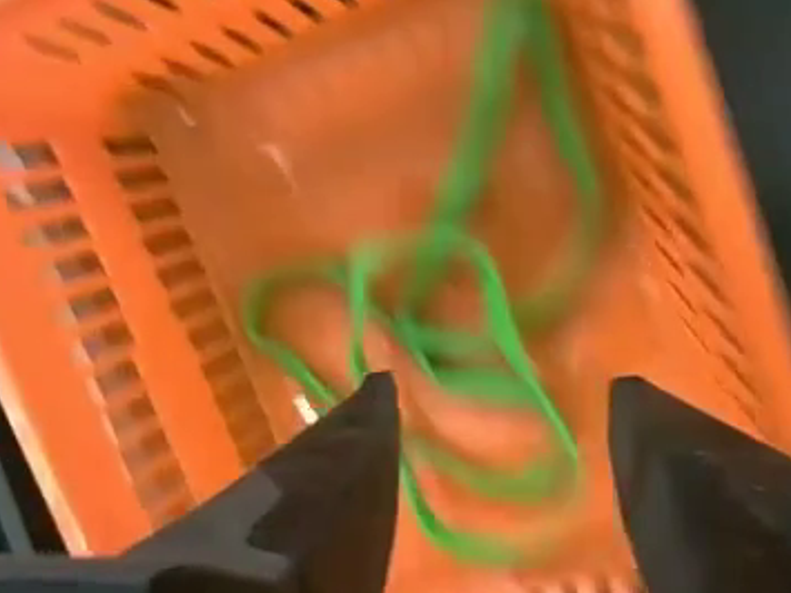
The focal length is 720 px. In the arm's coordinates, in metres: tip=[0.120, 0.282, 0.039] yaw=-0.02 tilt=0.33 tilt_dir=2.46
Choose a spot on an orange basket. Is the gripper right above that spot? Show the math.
Orange basket: pixel (208, 41)
Where the gripper would land: (545, 340)
Offset right in the image ≈ -0.064 m
Offset up in the image ≈ 0.061 m
Image right, in the arm's axes = (cos(yaw), sin(yaw)) = (cos(-0.02), sin(-0.02)) = (1.000, -0.020)
Image up, in the arm's axes = (-sin(yaw), cos(yaw)) = (0.020, 1.000)
Move = offset right * image right + offset up * image up = -0.064 * (1.000, -0.020) + 0.061 * (0.020, 1.000) = (-0.063, 0.062) m
Goal = tip + move = (0.120, 0.282) + (-0.063, 0.062) = (0.057, 0.344) m
Length of the move = sqrt((-0.063)^2 + 0.062^2) = 0.088 m
Lined up (within 0.02 m)? 0.088 >= 0.02, so no
